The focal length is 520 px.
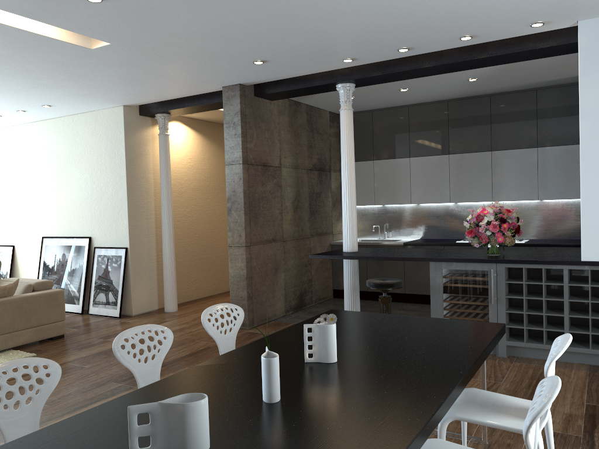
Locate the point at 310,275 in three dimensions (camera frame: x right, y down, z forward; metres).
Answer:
(0.16, 0.75, 7.70)

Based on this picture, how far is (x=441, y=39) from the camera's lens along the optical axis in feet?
15.8

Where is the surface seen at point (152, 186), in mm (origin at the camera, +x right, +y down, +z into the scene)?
(-2201, -564, 7760)

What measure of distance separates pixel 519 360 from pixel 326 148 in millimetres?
4489

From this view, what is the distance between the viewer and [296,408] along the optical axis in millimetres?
1951

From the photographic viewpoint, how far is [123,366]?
16.4 ft

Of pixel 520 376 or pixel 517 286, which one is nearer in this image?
pixel 520 376

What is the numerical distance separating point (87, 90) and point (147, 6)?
2941 millimetres

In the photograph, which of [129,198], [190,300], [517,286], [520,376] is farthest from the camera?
[190,300]

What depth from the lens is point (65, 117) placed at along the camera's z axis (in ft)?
26.1

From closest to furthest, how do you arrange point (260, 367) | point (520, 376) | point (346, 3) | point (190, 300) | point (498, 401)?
1. point (260, 367)
2. point (498, 401)
3. point (346, 3)
4. point (520, 376)
5. point (190, 300)

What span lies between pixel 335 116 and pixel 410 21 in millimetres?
4165

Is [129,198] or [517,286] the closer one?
[517,286]

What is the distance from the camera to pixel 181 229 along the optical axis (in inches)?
326

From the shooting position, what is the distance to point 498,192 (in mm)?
7354

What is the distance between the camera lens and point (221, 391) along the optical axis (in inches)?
84.8

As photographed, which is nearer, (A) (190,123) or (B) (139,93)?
(B) (139,93)

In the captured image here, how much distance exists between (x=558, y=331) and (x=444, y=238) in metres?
3.56

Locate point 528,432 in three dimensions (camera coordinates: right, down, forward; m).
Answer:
(0.75, 0.68, 1.70)

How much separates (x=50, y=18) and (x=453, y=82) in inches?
183

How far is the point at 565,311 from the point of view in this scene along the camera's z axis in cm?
463

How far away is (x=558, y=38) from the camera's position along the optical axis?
15.6ft

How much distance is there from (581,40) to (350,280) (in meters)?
3.31
